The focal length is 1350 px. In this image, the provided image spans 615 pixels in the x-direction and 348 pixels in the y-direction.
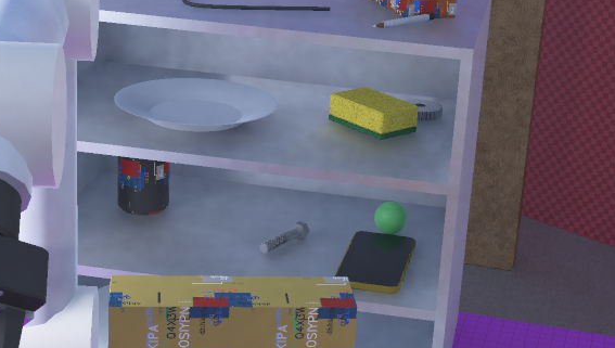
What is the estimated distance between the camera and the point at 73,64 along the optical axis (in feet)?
4.048

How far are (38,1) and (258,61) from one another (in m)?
0.627

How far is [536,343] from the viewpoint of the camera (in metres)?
1.744

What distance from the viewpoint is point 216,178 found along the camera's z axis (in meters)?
1.794

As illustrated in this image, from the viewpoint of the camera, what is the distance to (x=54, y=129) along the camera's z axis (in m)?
0.982

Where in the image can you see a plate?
(195, 103)

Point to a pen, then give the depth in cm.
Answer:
(406,21), 142.9 cm

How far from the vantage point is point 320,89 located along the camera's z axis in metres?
1.706

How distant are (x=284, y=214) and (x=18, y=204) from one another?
29.50 inches

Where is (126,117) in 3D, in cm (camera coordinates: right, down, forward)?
(-20.6, -6.4, 155.0)

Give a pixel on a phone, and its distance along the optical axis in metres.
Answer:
(376, 261), 1.546 metres

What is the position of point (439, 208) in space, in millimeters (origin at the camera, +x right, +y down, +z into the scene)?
(171, 45, 1742)

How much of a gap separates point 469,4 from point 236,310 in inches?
23.63

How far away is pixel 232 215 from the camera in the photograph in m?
1.680

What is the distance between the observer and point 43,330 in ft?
4.225

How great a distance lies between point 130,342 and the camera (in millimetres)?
1087

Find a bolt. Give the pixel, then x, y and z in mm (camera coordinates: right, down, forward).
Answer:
(293,233), at (-17, 71, 1599)
